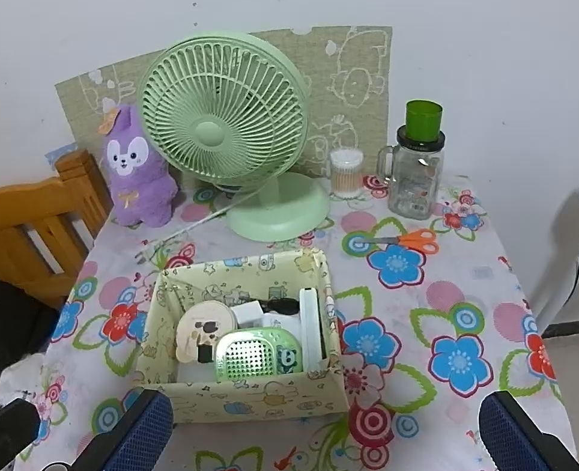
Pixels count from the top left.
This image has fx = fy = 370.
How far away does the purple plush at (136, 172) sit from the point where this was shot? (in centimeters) The depth is 58.3 centimeters.
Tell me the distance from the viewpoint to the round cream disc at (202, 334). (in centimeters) I'd estimate 39.2 centimeters.
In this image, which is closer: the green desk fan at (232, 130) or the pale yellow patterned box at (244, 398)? The pale yellow patterned box is closest.
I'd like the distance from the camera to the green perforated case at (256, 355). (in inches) It's roughly 14.3 inches from the lens.
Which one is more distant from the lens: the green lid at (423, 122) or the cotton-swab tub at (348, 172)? The cotton-swab tub, by depth.
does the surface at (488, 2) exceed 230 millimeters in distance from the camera Yes.
